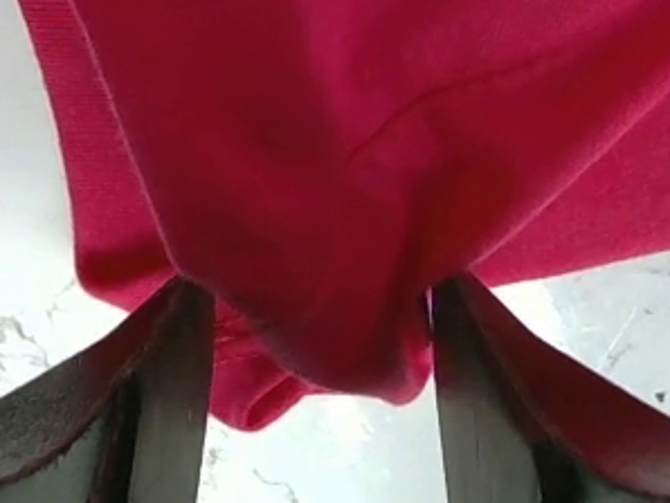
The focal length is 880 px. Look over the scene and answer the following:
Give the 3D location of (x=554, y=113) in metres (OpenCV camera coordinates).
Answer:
(0.033, -0.021, 0.130)

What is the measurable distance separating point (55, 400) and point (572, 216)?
0.093 metres

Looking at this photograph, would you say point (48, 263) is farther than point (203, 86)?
Yes

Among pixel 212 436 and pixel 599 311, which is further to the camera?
pixel 212 436

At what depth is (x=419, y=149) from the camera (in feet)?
0.461

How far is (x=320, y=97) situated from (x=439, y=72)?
0.061 ft

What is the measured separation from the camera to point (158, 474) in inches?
3.96

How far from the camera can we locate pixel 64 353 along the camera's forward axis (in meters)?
0.194

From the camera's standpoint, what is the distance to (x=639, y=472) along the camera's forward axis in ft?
0.219

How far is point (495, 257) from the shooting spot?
15.6 cm

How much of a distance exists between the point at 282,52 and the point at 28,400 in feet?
0.207

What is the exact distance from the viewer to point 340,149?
140 mm

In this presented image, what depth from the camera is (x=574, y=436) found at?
7.9 cm

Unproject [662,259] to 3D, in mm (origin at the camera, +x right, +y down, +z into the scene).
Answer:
(59, 1, 161)

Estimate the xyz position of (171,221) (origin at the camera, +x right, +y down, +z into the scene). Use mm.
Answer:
(-26, -5, 143)

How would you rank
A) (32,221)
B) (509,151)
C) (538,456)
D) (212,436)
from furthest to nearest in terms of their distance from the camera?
(212,436)
(32,221)
(509,151)
(538,456)

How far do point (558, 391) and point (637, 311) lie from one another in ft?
0.286

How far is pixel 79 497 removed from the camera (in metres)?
0.071

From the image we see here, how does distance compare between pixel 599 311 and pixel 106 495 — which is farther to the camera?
pixel 599 311

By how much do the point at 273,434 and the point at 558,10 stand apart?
0.411ft

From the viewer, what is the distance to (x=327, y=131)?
138mm

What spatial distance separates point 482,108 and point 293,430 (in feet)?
0.336

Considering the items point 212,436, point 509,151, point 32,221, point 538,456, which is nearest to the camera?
point 538,456
